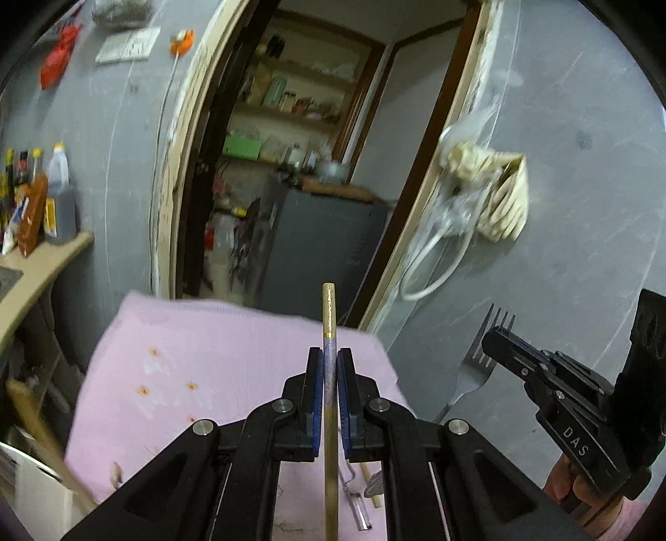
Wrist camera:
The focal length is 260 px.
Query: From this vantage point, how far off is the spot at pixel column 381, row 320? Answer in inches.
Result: 36.2 in.
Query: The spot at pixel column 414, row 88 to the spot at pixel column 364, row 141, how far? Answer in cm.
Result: 56.2 cm.
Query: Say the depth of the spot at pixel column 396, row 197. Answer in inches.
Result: 44.3 in.
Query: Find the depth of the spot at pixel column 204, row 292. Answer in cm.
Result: 160.8 cm.
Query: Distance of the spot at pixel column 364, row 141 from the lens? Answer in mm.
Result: 1512 mm.
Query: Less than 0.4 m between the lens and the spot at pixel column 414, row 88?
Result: No.
